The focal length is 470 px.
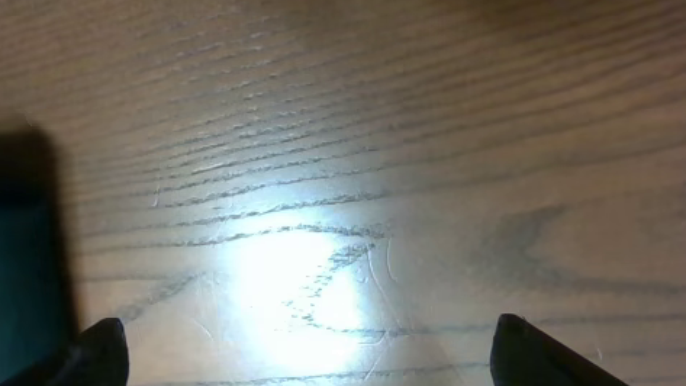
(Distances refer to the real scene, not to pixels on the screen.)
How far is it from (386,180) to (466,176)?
0.104ft

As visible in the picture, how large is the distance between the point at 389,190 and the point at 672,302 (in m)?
0.131

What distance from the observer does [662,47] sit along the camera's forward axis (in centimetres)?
17.4

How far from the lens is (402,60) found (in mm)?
176

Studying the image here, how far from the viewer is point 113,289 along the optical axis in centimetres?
21.4

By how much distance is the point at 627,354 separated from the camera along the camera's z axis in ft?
0.725

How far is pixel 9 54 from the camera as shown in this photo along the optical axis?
0.176 meters

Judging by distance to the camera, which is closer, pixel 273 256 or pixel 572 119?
pixel 572 119

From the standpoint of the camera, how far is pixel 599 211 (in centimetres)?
19.7

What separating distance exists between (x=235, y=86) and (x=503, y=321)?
0.430ft

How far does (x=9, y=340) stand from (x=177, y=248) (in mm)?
85

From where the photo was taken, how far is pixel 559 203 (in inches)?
7.72

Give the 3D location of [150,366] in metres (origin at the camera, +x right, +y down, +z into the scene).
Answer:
(-0.096, 0.087, 0.229)

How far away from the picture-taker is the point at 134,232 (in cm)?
20.3

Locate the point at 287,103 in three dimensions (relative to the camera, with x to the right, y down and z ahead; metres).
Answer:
(-0.022, -0.035, 0.182)

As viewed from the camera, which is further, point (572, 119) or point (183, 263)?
point (183, 263)

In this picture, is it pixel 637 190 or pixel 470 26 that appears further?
pixel 637 190

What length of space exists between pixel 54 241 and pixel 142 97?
0.083 metres

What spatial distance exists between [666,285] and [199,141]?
8.03 inches

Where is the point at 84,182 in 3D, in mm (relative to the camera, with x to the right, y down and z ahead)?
(-112, -5, 195)

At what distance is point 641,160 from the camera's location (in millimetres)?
189
